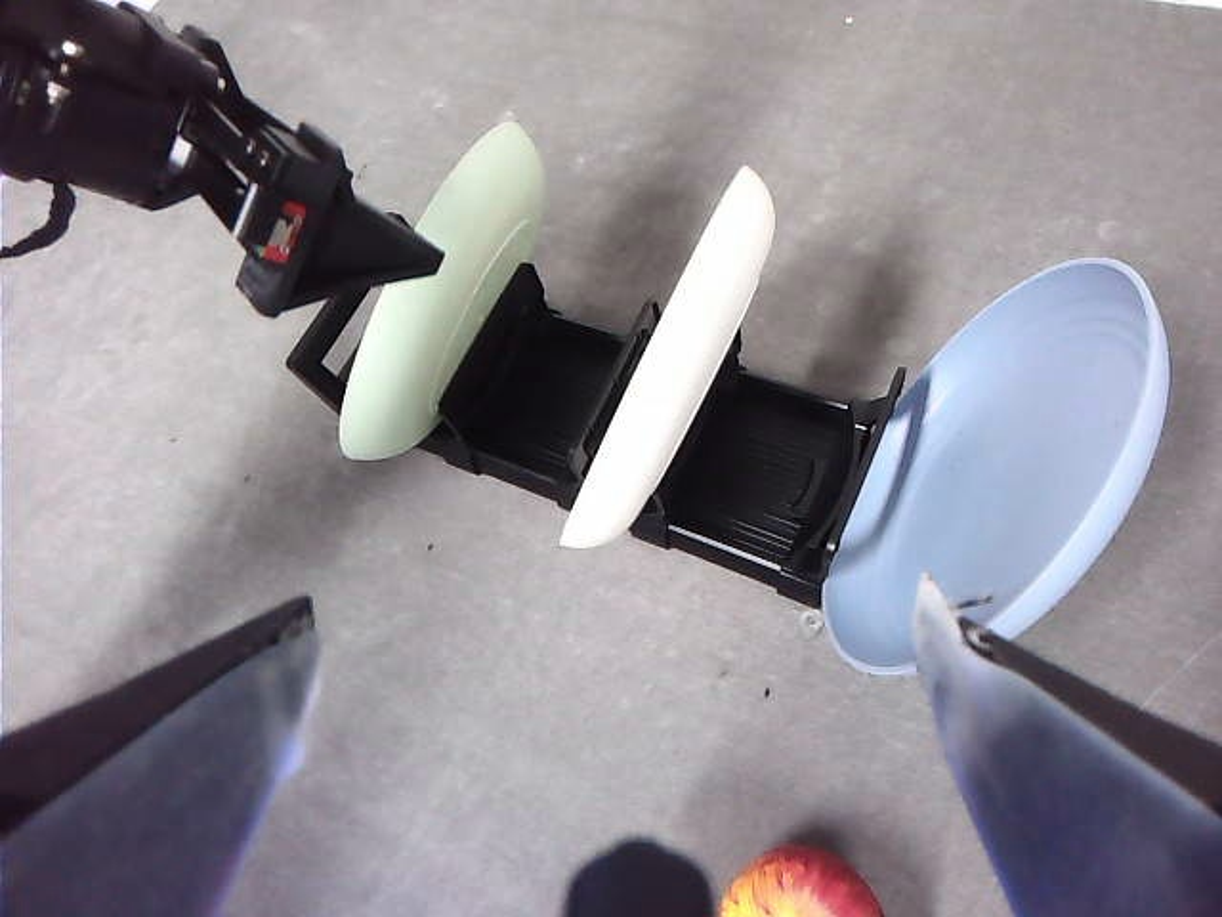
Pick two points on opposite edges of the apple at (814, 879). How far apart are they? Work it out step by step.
Actual size ≈ 5.3 cm
Edges: (734, 879), (863, 879)
Apparent size = 863 - 734 = 129 px
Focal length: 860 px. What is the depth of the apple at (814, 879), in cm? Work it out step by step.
Distance = focal length * actual size / apparent size = 860 * 5.3 / 129 = 35.3 cm
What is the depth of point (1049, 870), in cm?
7.9
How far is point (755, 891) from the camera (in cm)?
35.4
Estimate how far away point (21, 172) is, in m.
0.288
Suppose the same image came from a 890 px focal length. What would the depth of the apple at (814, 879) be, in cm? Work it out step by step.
Distance = focal length * actual size / apparent size = 890 * 5.3 / 129 = 36.6 cm
